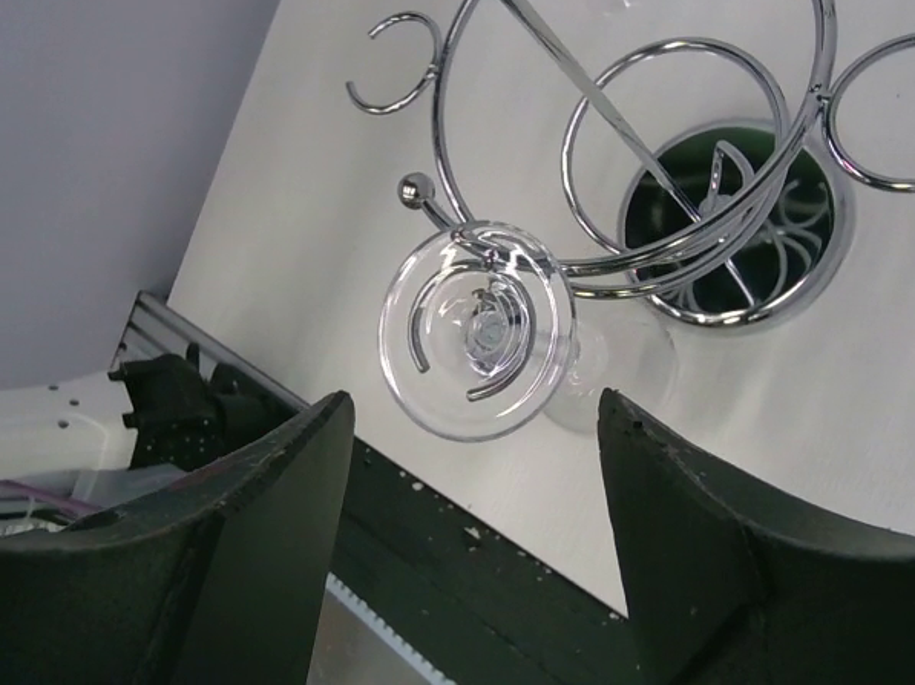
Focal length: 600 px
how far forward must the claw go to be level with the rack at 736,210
Around 5.6 centimeters.
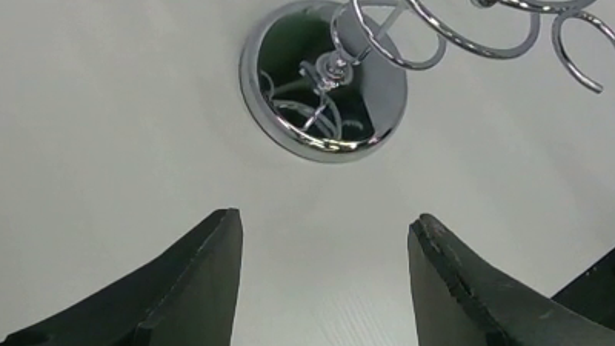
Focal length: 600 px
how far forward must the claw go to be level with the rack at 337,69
Around 29.3 centimeters.
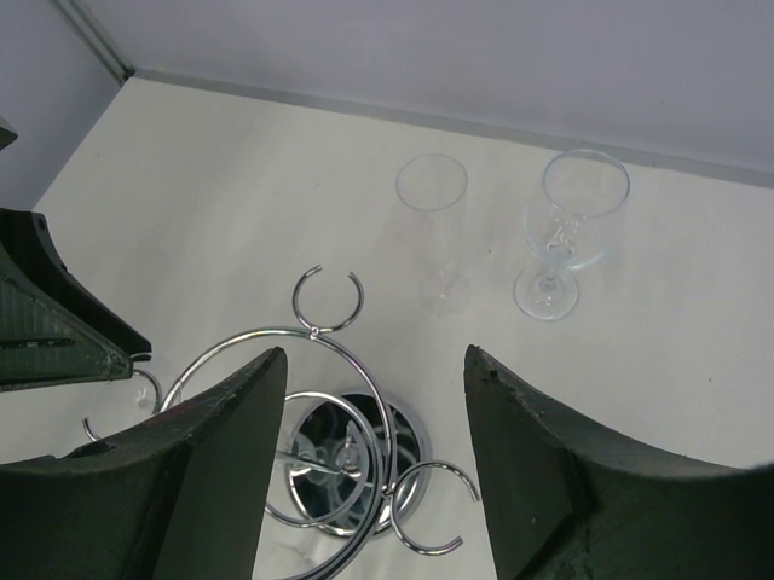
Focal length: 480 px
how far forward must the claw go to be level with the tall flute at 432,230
Around 20.7 centimeters.
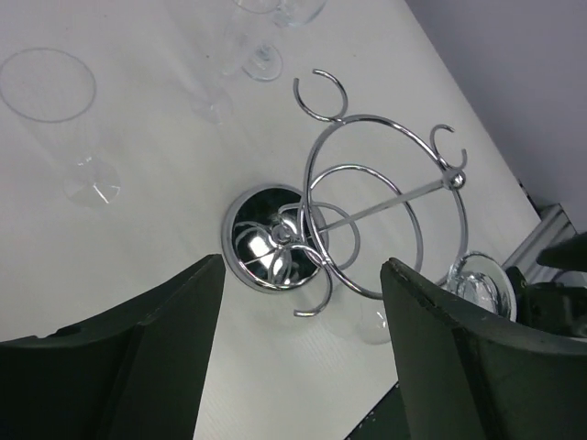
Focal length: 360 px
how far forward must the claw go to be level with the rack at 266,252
Around 18.3 centimeters.
